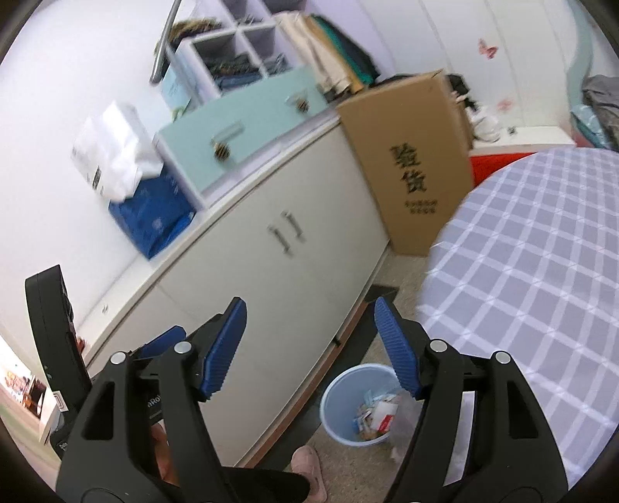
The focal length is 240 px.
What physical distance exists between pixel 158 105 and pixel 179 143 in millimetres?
493

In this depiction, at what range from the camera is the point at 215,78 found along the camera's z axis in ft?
2.133

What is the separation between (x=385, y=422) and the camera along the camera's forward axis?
56.6 cm

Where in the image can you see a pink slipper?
[310, 468]

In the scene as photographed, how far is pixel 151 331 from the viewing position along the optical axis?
1.494 ft

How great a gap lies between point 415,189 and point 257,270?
710 mm

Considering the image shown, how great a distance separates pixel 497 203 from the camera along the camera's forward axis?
229mm

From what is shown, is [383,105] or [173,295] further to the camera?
[383,105]

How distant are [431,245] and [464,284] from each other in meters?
0.989

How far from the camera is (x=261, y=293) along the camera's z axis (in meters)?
0.698

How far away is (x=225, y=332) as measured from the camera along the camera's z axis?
8.6 centimetres

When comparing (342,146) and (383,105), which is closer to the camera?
(383,105)

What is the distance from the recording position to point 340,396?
0.612m

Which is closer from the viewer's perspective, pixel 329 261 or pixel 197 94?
pixel 197 94

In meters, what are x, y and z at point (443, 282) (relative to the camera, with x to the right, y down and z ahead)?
(0.125, 0.041, 0.199)

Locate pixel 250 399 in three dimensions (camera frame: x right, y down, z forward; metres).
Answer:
(-0.208, 0.545, 0.659)

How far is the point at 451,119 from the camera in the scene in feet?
2.120

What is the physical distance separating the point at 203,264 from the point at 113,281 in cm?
60.2

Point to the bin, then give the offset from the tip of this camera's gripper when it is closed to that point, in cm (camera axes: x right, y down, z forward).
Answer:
(334, 391), offset (6.5, 41.0, 46.4)
